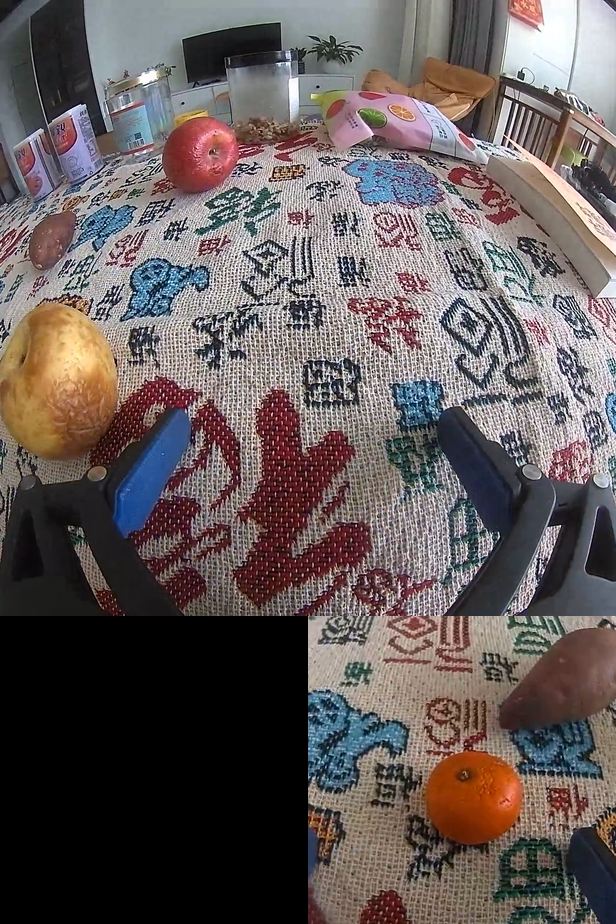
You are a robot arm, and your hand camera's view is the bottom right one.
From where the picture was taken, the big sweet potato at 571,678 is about 13 centimeters away.
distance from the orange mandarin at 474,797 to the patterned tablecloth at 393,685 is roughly 8 centimeters
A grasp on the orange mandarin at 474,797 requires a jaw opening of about 3 centimeters.
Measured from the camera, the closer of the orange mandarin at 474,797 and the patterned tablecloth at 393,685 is the orange mandarin.
